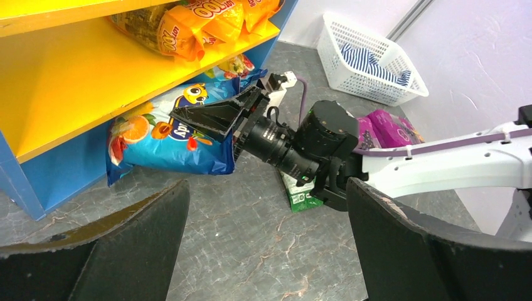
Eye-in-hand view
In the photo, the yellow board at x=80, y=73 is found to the left of the gripper.
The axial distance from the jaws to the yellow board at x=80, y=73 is 7.3 inches.
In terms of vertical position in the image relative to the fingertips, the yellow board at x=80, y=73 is further up.
